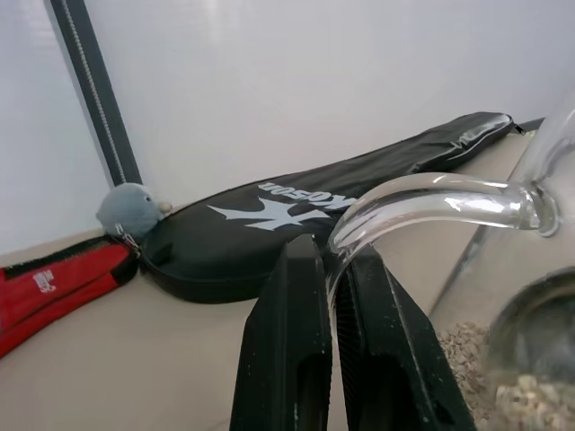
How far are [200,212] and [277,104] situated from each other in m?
0.416

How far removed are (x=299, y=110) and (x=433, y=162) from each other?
1.323 feet

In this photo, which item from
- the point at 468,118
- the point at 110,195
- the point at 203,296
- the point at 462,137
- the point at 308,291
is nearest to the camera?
the point at 308,291

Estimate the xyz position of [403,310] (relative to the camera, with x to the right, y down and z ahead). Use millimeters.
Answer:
(22, 18, 67)

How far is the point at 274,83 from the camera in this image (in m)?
0.740

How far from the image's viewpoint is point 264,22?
2.278 ft

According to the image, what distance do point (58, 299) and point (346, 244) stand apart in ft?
1.048

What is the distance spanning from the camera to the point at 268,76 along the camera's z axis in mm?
731

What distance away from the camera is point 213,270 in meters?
0.296

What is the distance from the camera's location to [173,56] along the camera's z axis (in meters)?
0.645

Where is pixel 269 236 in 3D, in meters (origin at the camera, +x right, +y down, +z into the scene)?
(-0.018, 0.018, 0.328)

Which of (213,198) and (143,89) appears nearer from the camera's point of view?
(213,198)

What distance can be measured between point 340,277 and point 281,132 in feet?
2.375

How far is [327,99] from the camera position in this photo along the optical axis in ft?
2.611

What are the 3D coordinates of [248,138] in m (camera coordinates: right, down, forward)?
(-0.084, -0.163, 0.746)

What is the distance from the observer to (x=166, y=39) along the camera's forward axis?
0.633 metres

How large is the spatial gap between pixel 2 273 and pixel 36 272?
51 millimetres

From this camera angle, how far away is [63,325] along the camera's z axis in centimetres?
29.6

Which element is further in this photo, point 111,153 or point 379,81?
point 379,81

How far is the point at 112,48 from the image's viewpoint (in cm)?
60.5

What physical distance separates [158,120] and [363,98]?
45.7 cm

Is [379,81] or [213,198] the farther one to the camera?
[379,81]

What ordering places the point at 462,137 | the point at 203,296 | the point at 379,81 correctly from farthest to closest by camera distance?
the point at 379,81 > the point at 462,137 > the point at 203,296
